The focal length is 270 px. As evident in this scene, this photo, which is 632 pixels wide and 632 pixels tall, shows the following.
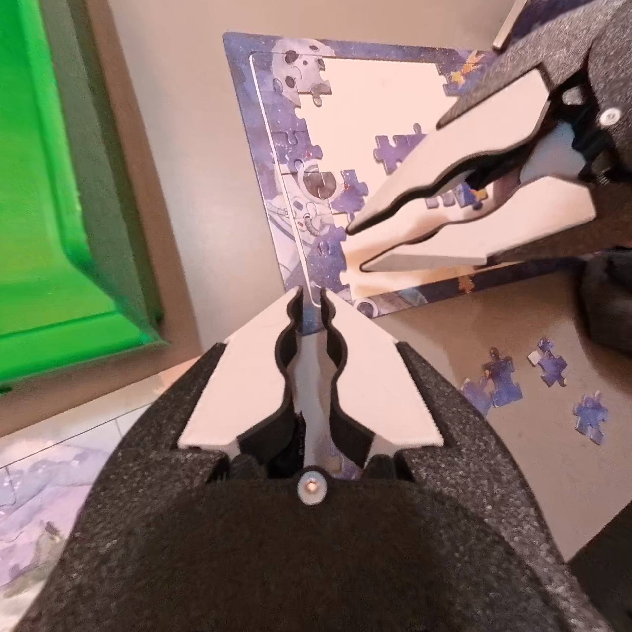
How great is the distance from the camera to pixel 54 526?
0.406ft

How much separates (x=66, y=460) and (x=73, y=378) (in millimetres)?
39

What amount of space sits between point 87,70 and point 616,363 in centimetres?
42.0

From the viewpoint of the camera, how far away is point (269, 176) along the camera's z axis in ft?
0.59

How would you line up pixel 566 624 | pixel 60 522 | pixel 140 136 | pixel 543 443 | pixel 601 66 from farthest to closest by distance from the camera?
pixel 543 443 > pixel 140 136 > pixel 60 522 > pixel 601 66 > pixel 566 624

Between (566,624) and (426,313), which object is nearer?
(566,624)

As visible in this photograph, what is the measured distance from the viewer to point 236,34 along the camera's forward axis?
188 mm

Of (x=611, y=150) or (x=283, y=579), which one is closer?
(x=283, y=579)

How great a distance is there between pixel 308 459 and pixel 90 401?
0.12 metres

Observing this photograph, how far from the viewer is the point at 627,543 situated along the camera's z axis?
0.19 meters

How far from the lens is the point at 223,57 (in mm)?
183

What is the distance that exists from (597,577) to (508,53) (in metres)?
0.32

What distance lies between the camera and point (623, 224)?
0.11 metres

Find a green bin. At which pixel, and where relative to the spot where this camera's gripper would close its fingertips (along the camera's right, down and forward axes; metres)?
(51, 171), offset (-0.057, -0.017, -0.095)

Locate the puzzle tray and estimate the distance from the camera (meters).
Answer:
(342, 44), 0.210 meters

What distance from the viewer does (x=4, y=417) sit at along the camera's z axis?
0.13 meters

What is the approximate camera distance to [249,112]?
0.598 feet

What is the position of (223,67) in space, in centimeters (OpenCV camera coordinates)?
(-6.4, -17.0, 18.2)

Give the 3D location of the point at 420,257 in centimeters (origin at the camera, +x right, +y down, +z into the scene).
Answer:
(5.5, -3.1, 14.1)
